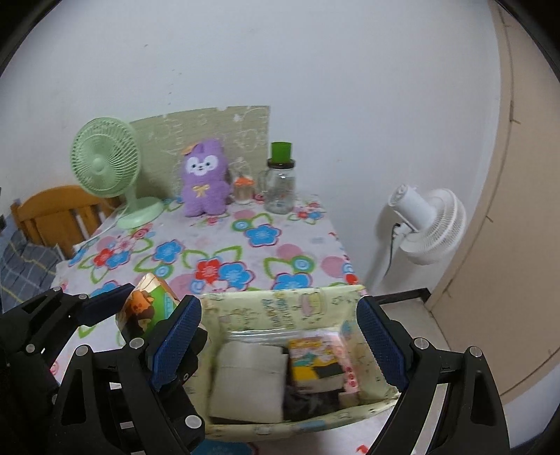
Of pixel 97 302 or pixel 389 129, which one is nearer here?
pixel 97 302

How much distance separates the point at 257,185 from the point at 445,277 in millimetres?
1171

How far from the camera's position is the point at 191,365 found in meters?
0.096

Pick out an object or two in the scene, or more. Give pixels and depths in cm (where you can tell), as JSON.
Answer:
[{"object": "colourful packet", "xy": [312, 357], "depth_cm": 20.5}, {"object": "wooden chair", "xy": [52, 217]}, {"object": "small orange-lidded jar", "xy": [243, 189], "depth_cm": 59.6}, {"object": "white floor fan", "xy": [427, 224], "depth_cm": 57.7}, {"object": "green lid", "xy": [281, 153], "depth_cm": 49.5}, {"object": "purple plush toy", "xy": [205, 179], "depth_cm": 53.2}]

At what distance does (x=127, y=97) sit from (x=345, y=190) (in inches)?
31.84

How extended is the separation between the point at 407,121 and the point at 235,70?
0.581 m

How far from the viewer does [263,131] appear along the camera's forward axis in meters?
0.582

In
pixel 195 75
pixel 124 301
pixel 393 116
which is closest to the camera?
pixel 124 301

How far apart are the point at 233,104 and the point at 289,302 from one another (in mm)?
558

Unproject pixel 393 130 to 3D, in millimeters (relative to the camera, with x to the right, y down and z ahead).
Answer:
(391, -372, 586)

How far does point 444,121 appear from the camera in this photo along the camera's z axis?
0.548 m

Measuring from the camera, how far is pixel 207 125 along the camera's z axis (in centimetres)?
55.2

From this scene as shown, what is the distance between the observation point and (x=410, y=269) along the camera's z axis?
103.0 centimetres

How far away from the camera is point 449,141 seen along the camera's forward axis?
1.954 feet

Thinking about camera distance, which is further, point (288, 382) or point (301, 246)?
point (301, 246)

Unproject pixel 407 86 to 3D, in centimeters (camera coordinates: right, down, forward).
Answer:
(43.3, -51.6, 48.7)

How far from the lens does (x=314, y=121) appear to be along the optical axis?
22.50 inches

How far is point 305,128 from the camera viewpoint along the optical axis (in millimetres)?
584
